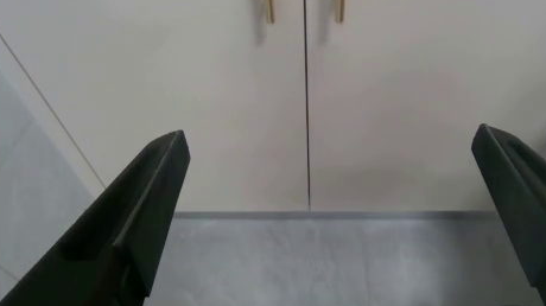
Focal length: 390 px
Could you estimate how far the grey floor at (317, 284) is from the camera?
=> 31.2 inches or so.
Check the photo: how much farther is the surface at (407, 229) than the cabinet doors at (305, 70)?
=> Around 13.0 inches deeper.
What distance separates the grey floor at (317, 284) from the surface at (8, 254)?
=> 20.9 inches or so.
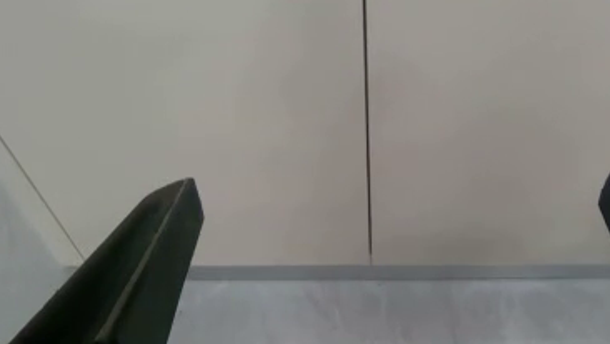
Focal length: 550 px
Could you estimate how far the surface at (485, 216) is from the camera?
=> 25.7 inches or so.
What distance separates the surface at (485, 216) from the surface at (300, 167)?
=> 9.4 inches or so.
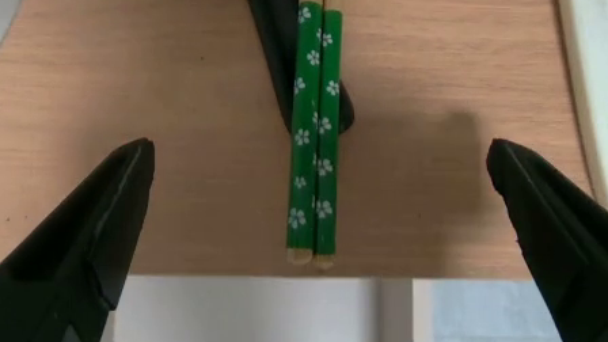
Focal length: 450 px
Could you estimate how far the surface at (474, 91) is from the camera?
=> 7.5 inches or so.
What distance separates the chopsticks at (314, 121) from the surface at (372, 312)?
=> 18.1 inches or so.
